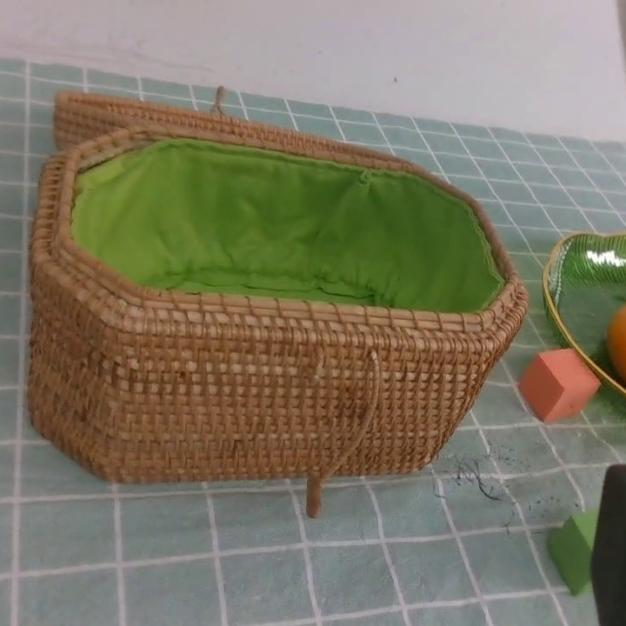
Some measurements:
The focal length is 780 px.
Which side of centre, left or right, is the only one the small orange cube at <558, 385> is absent from? left
If the wrist turned the camera toward the large tan woven rattan basket at <195, 385>, would it be turning left or right? left
